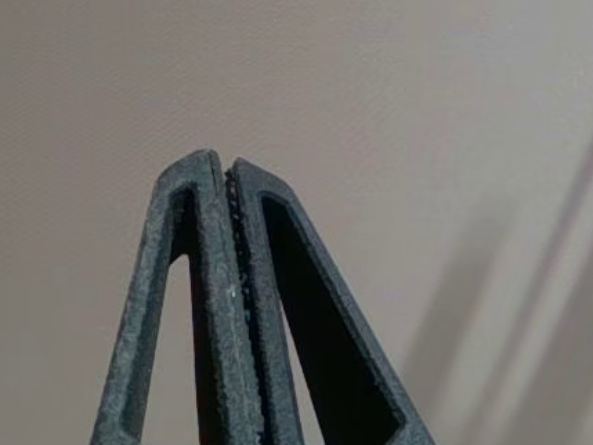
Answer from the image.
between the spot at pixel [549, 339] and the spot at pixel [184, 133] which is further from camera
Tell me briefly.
The more distant is the spot at pixel [549, 339].

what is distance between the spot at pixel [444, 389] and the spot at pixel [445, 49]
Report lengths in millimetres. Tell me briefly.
Looks like 228 millimetres.

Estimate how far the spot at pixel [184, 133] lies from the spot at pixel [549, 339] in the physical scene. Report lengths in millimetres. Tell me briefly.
Straight line: 263 millimetres.

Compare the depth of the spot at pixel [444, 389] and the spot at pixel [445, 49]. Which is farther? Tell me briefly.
The spot at pixel [444, 389], I'd say.

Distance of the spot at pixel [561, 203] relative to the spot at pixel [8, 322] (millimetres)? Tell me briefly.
Approximately 309 millimetres.

